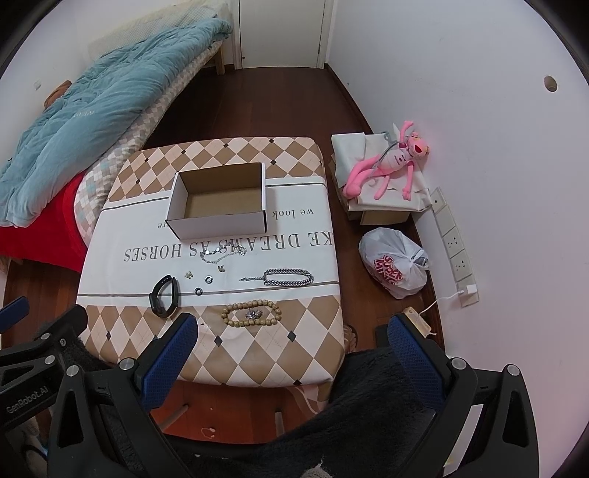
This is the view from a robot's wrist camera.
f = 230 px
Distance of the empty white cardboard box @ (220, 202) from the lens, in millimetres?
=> 453 millimetres
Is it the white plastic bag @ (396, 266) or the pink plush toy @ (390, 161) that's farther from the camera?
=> the pink plush toy
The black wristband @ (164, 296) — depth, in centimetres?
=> 36.2 centimetres
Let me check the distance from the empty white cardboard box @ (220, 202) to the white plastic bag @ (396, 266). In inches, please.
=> 22.4 inches
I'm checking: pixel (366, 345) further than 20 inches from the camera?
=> yes
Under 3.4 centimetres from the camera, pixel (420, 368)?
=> no
